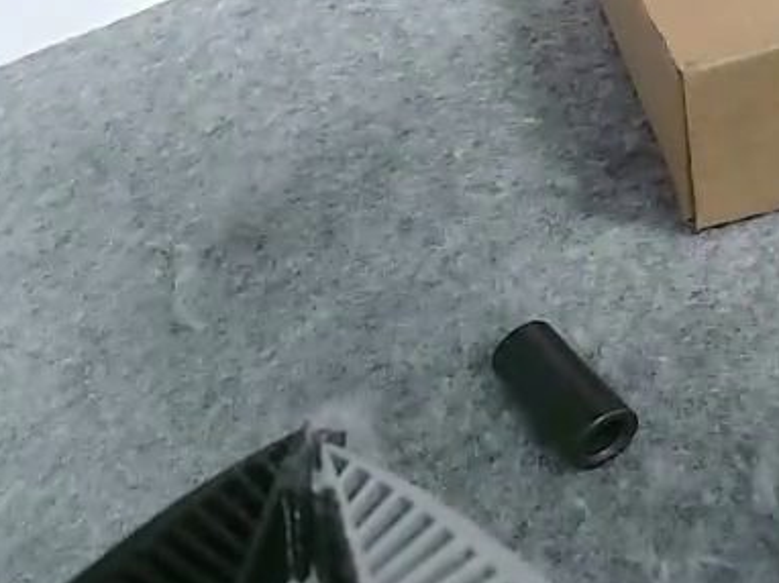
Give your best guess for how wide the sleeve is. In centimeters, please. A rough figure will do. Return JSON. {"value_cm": 2}
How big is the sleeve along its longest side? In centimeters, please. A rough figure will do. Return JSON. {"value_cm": 4}
